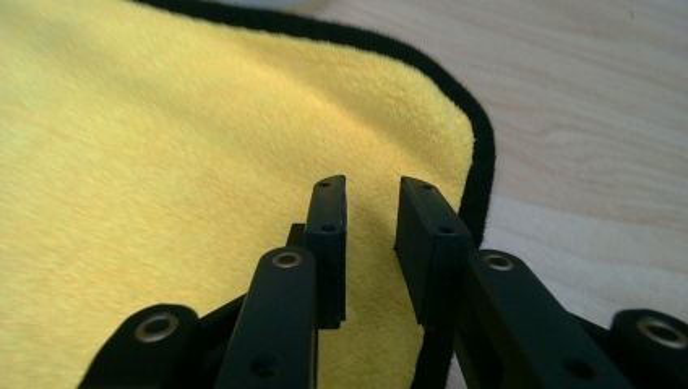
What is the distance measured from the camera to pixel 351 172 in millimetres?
117

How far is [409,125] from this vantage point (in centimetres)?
12.7

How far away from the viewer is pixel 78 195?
11.9cm

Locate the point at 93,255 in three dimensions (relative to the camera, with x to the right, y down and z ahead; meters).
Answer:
(-0.078, 0.019, 0.110)

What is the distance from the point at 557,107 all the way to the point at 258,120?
12.2cm

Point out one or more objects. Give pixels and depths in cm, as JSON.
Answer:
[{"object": "towel", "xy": [161, 146], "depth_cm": 12.9}]

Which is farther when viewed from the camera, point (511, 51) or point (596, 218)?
point (511, 51)

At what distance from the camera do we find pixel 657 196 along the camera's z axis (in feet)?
0.42

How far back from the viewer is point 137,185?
0.398ft

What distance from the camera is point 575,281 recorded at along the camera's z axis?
0.11m

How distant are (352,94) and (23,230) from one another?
121 mm

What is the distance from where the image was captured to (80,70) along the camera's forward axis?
0.14 m

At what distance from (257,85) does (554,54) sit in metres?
0.14

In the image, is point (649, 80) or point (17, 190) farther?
point (649, 80)

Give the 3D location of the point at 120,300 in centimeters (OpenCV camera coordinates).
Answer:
(-6.6, 3.2, 10.4)

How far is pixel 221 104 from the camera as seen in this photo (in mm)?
138

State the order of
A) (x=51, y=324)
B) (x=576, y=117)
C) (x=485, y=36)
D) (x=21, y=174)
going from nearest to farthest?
(x=51, y=324)
(x=21, y=174)
(x=576, y=117)
(x=485, y=36)
